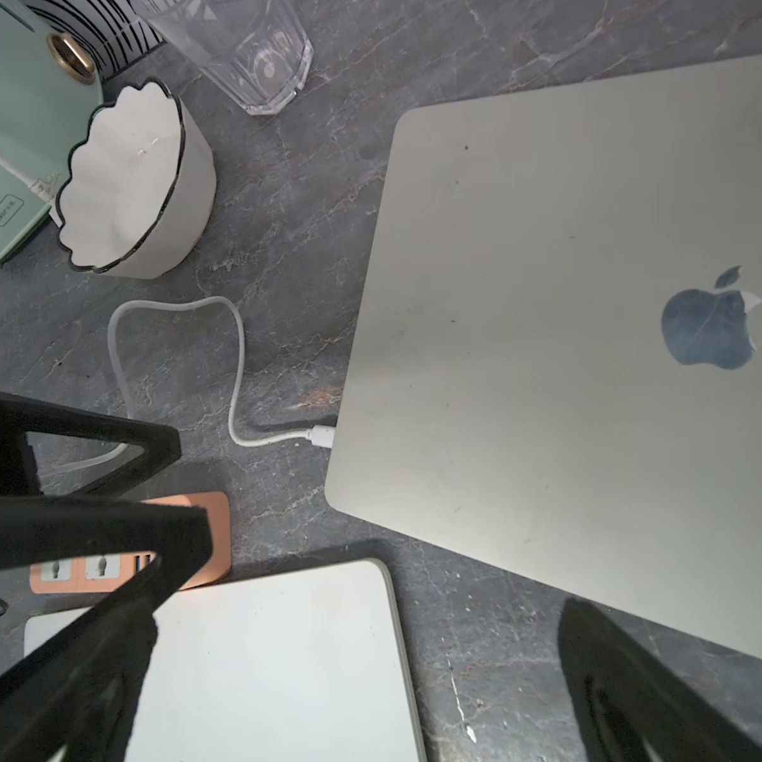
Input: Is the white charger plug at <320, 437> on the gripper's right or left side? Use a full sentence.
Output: Relative to the end effector, the white charger plug at <320, 437> falls on the left.
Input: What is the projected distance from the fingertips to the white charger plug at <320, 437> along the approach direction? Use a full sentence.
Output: The approach depth from the fingertips to the white charger plug at <320, 437> is about 136 millimeters.
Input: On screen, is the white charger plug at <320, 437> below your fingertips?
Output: No.
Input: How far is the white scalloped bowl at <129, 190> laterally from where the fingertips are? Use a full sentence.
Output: I need to move sideways to line up with the white scalloped bowl at <129, 190>, and the move is 197 millimeters to the left.
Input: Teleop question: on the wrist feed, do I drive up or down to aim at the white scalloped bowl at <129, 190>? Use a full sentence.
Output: In the gripper's camera frame, the direction toward the white scalloped bowl at <129, 190> is up.
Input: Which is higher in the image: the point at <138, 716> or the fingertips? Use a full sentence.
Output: The fingertips are higher in the image.
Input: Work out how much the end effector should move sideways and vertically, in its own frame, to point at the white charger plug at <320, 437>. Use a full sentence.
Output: In the gripper's own frame, pointing the fingers straight at the white charger plug at <320, 437> calls for a shift of 22 millimeters to the left and 45 millimeters down.
